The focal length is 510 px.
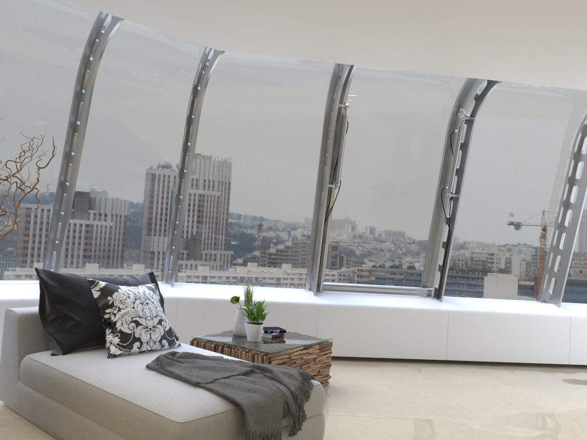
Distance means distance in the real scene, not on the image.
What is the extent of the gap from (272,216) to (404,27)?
2.82 meters

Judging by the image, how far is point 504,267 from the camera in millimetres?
6422

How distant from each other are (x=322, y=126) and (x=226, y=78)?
119cm

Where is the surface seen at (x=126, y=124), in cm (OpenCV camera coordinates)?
(-170, -97, 517)

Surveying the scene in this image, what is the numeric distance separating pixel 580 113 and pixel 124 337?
5.51 meters

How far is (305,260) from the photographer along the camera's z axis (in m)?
6.11

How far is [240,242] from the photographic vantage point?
5.97m

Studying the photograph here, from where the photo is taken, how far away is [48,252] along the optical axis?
16.6 ft

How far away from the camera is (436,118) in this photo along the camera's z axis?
19.2 ft

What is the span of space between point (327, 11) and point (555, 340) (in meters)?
4.79

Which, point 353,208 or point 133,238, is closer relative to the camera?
point 133,238

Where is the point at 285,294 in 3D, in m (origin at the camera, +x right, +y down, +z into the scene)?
(-0.09, 0.85, 5.85)

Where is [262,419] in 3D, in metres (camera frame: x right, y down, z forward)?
(-0.16, 1.04, 2.66)

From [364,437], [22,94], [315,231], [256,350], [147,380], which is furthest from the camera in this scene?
[315,231]

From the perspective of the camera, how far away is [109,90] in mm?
4969

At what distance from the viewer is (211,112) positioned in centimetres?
558

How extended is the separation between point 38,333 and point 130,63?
2.69m

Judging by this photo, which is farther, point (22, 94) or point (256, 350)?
point (22, 94)

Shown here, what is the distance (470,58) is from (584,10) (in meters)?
1.01

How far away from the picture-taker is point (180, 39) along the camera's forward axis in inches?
193

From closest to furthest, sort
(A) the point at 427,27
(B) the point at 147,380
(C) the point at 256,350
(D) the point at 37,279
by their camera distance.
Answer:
(B) the point at 147,380 < (A) the point at 427,27 < (C) the point at 256,350 < (D) the point at 37,279

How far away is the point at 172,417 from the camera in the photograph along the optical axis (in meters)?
2.43

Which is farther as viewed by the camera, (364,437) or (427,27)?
(427,27)
